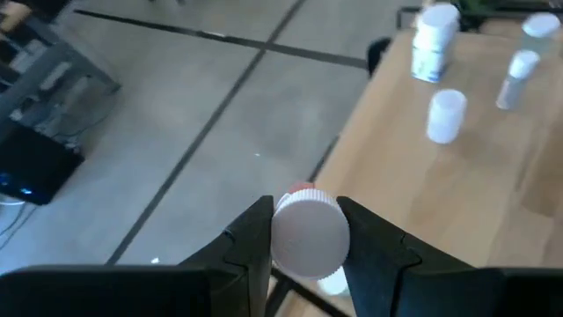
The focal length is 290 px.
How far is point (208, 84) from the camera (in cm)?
215.8
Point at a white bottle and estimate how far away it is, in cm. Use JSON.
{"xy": [438, 25], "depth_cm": 31.2}
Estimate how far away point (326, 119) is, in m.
1.613
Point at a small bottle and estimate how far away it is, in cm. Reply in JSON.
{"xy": [524, 62], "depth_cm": 26.9}
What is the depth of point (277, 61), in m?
2.004
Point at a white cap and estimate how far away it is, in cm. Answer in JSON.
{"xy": [310, 223], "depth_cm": 8.7}
